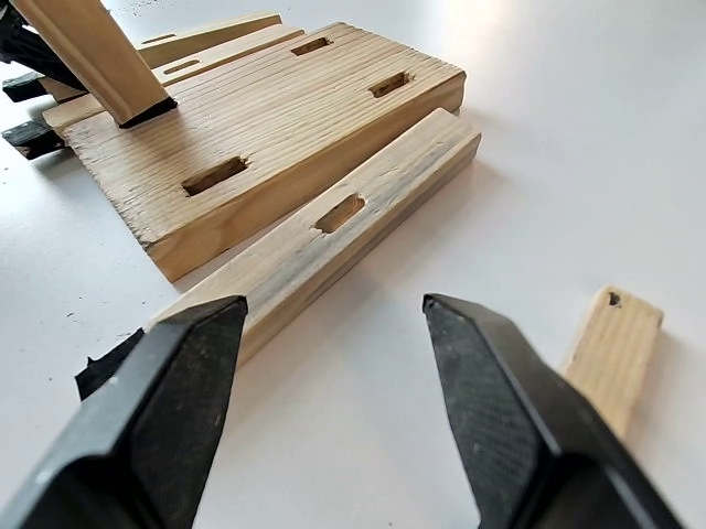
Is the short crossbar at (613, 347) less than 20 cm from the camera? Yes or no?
yes
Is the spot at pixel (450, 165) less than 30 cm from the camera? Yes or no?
yes
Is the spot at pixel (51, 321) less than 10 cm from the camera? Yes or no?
no
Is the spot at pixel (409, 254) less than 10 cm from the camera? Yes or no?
no
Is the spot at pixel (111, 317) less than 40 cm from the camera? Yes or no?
yes
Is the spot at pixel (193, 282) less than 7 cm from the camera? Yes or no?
no
